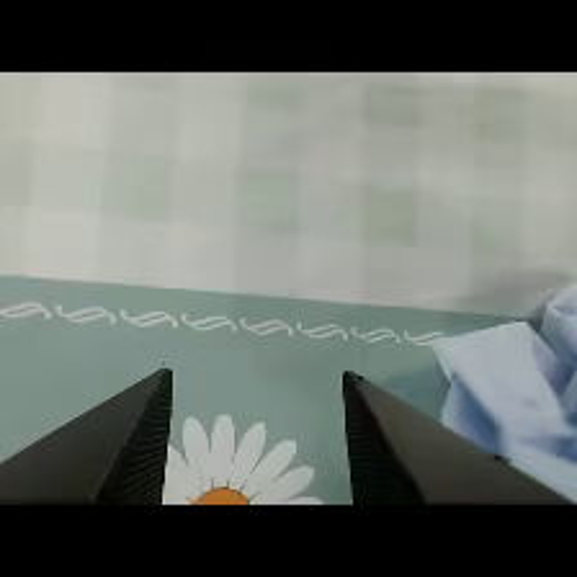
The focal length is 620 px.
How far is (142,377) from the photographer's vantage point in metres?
0.348

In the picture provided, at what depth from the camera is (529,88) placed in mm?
425

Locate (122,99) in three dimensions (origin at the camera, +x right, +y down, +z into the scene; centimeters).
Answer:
(-8.6, -11.7, 36.3)

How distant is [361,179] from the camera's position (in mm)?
391

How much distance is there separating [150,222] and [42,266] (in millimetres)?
65

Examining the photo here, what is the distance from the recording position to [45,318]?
340 mm

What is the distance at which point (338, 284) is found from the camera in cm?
37.9

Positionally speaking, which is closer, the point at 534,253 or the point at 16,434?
the point at 16,434

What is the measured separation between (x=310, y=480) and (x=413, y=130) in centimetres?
23.1

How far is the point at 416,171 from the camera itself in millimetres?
400

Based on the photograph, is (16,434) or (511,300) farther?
(511,300)

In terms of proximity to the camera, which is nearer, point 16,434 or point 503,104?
point 16,434

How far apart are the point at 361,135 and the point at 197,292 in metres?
0.147

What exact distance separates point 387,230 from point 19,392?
0.236 meters

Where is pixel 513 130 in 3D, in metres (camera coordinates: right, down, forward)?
(0.166, -0.114, 0.419)

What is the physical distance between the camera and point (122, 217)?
1.165ft

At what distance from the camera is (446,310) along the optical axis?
394mm

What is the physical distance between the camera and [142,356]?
0.349 meters

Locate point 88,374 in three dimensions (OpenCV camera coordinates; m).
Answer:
(-0.099, 0.042, 0.341)

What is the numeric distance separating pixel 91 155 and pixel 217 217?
0.263 feet

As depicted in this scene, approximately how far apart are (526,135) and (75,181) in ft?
0.972
